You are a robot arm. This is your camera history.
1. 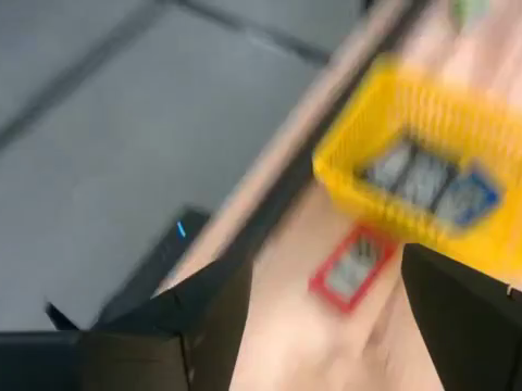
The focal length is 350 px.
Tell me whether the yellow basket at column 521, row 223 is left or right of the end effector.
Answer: Right
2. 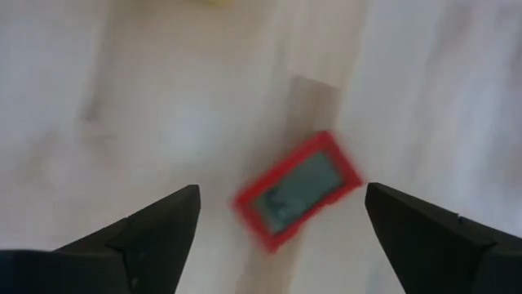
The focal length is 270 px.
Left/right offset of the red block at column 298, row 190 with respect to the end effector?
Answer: 0.9 centimetres right
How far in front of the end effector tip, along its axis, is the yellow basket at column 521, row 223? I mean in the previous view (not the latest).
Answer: 13.2 centimetres
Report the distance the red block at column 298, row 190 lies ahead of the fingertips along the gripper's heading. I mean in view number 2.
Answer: 3.5 centimetres
